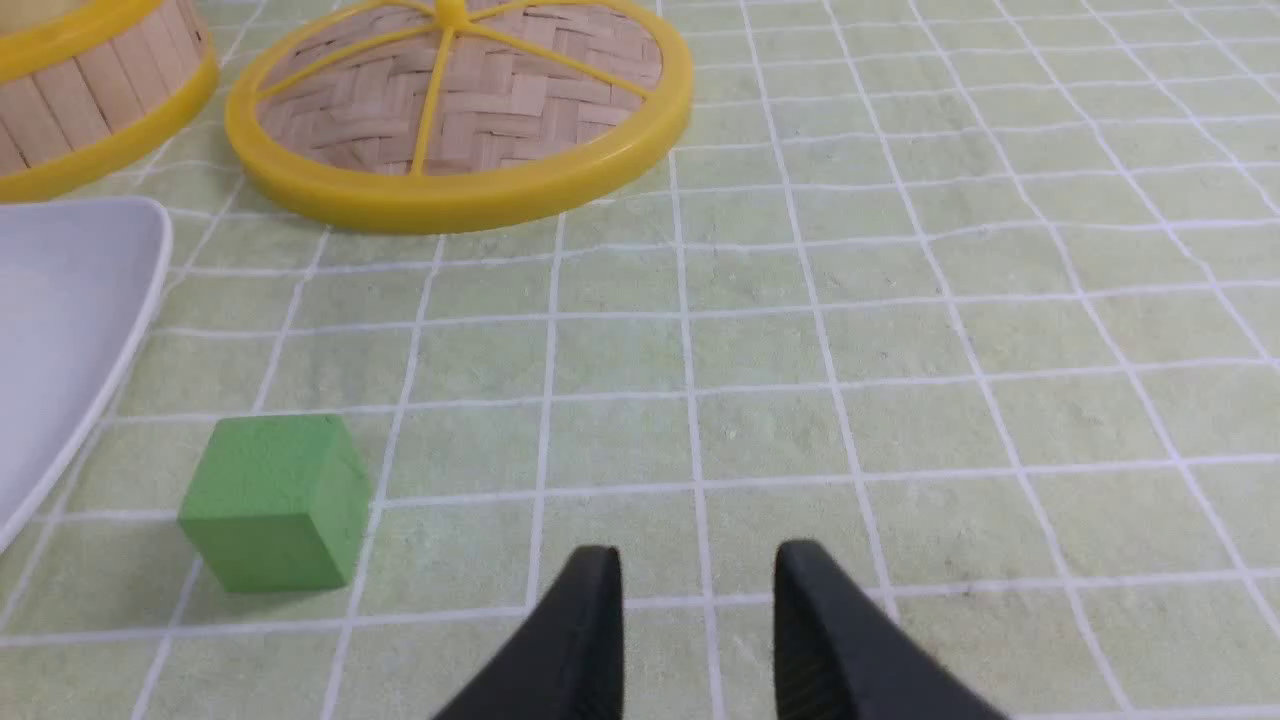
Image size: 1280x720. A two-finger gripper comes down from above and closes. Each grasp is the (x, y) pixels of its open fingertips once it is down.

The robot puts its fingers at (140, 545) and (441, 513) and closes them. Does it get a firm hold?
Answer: Yes

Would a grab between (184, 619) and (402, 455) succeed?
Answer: Yes

